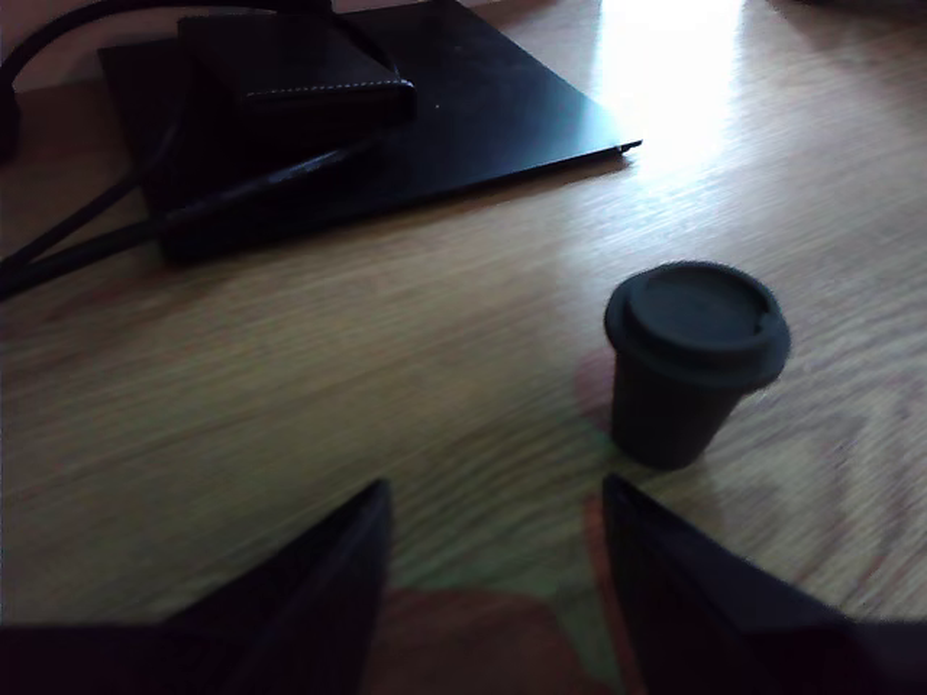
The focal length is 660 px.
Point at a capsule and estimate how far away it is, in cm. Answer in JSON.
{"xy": [693, 362], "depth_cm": 12.3}
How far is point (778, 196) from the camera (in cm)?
24.1
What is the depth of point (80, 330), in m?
0.176
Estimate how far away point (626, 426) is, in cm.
14.7
